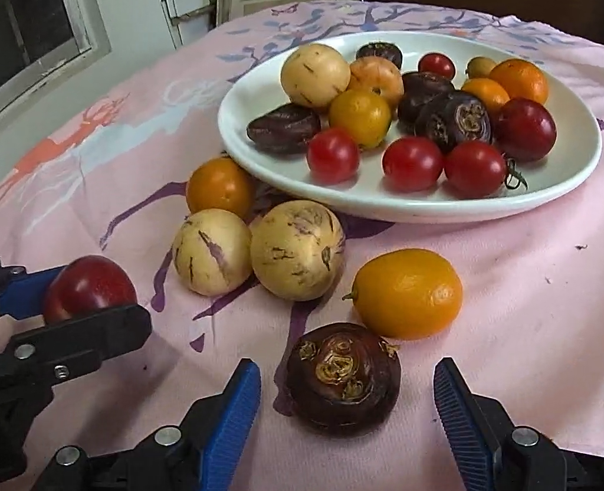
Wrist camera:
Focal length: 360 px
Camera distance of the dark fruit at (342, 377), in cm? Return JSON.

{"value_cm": 11.1}

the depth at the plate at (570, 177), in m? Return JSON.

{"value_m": 0.135}

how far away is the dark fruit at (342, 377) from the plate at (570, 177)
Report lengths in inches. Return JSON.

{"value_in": 5.4}

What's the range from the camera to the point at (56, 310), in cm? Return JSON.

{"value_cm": 11.1}

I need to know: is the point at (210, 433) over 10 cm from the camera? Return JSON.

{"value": false}

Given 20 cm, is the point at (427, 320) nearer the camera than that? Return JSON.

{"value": true}

